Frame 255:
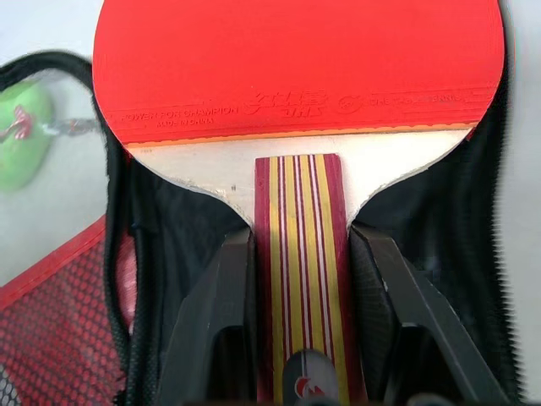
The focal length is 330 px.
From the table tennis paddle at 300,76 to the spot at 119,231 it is 0.105 m.
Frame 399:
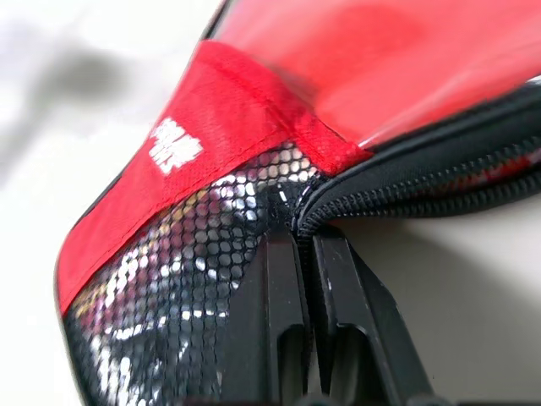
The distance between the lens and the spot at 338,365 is 0.064 m.
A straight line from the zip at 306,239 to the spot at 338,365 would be 0.029 m long.
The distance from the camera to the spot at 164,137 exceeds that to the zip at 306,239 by 0.031 m.
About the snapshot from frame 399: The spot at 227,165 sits 0.103 m from the camera.
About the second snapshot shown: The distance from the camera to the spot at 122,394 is 0.100 m.
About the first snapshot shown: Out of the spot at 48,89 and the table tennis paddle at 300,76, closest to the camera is the table tennis paddle at 300,76.
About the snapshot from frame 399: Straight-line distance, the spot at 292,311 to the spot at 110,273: 0.082 m.
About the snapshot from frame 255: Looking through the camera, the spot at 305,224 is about 0.086 m away.
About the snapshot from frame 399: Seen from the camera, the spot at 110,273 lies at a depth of 0.118 m.
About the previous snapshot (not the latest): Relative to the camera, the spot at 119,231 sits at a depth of 0.153 m.
